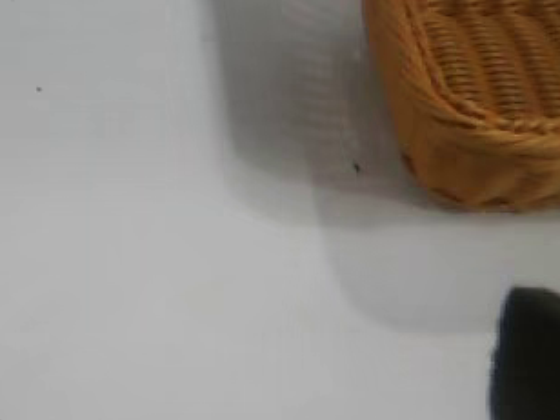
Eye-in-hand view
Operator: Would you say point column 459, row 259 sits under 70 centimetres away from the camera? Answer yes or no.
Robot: Yes
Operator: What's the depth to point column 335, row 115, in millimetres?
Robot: 495 millimetres
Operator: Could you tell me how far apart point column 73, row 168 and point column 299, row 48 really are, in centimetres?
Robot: 15.0 centimetres
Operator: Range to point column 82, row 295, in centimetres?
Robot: 40.7 centimetres
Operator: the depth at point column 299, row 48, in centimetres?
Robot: 52.2 centimetres
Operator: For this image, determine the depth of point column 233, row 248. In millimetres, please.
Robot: 435 millimetres
